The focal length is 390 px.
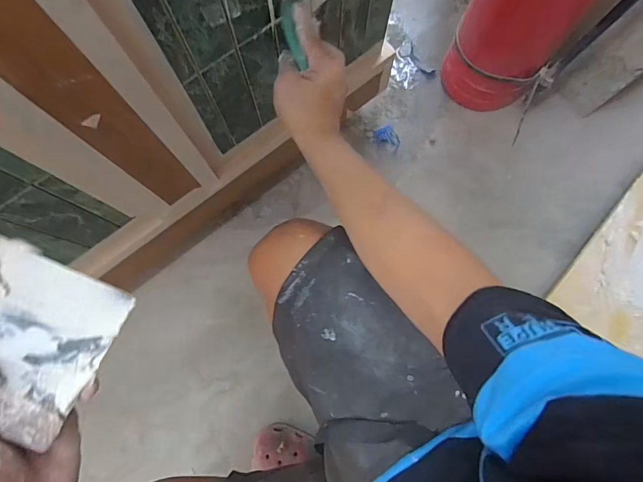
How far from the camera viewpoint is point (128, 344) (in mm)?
687

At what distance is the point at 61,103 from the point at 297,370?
1.111ft

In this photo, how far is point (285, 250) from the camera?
414 mm

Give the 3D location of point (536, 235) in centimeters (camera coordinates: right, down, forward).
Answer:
(38.9, -1.0, 70.7)

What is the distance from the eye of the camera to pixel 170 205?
21.61 inches

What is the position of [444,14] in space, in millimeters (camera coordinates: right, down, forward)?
(255, -472, 812)

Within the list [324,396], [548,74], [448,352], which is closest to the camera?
[448,352]

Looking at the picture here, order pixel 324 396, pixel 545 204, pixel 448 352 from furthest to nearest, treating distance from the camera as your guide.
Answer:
1. pixel 545 204
2. pixel 324 396
3. pixel 448 352

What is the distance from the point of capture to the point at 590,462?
167 mm

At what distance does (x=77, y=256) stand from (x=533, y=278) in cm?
72.4

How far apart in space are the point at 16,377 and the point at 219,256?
0.501m

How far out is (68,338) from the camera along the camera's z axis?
0.226 metres

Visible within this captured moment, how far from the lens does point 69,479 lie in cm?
24.1

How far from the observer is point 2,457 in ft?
0.681

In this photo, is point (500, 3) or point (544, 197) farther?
point (544, 197)

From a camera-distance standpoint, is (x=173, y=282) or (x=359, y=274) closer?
(x=359, y=274)

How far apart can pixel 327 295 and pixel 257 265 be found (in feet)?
0.288

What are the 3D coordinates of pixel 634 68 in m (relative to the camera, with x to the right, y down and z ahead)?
(0.514, -0.283, 0.640)

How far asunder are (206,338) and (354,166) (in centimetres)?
47.6

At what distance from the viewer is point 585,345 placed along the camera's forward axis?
228mm

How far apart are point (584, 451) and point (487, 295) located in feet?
0.499

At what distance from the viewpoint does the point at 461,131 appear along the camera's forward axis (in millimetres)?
765
